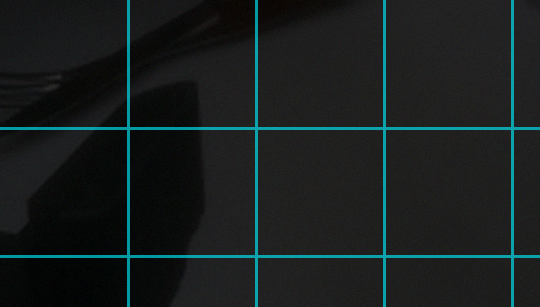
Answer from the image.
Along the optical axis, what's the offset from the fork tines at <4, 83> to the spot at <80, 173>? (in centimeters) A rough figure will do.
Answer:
-21 centimetres
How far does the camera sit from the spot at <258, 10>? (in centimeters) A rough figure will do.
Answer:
27 centimetres
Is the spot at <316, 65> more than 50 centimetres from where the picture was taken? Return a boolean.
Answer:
false
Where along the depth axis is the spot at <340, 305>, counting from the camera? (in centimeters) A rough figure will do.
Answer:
19 centimetres
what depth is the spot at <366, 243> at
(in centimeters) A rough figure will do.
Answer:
20 centimetres
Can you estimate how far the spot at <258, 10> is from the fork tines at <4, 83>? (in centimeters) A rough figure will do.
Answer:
12 centimetres
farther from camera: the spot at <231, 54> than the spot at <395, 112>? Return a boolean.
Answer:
true
